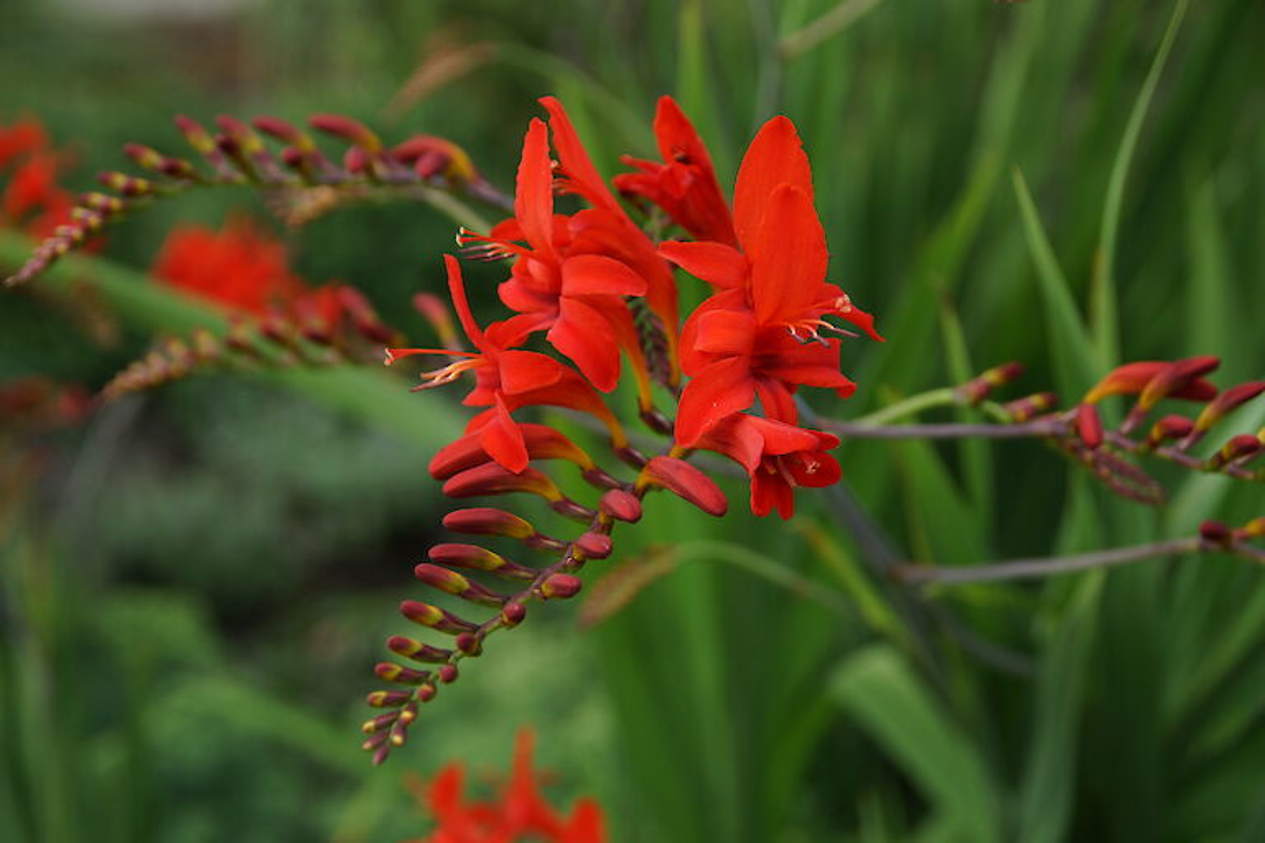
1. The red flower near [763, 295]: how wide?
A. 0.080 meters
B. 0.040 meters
B
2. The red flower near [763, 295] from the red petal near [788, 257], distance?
0.009 meters
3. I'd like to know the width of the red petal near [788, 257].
0.014 meters
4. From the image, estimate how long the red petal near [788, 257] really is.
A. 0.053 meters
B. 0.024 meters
B
